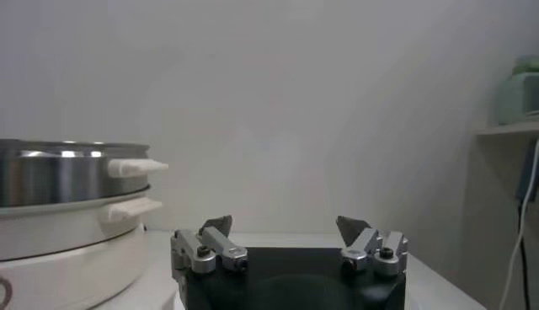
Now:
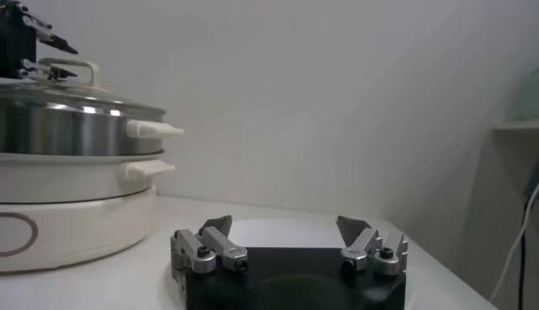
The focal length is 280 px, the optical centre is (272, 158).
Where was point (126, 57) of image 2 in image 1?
[108, 93]
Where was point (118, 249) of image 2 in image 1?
[105, 298]
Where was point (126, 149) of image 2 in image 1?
[109, 190]
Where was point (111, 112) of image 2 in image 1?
[92, 154]
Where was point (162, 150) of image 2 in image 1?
[148, 186]
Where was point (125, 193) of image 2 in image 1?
[110, 236]
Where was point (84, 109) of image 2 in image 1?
[62, 153]
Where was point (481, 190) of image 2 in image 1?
[474, 197]
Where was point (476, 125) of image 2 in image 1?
[461, 132]
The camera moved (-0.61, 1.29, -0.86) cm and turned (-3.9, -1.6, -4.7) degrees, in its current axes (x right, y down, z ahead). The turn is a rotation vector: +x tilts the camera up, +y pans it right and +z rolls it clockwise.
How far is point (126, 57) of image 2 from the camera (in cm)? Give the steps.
Match in image 1: (108, 93)
Lens distortion: small
With the camera's turn undone = (108, 93) rotated by (3.9, 1.6, 4.7) degrees = (122, 61)
Parallax in x = 122 - 126 = -4 px, too small to triangulate
Depth ~ 73.6 cm
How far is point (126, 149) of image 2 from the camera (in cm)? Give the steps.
Match in image 1: (109, 190)
Lens distortion: small
With the camera's turn undone = (109, 190) rotated by (3.9, 1.6, 4.7) degrees = (119, 158)
Parallax in y = 158 - 149 = 9 px, too small to triangulate
Depth ~ 38.0 cm
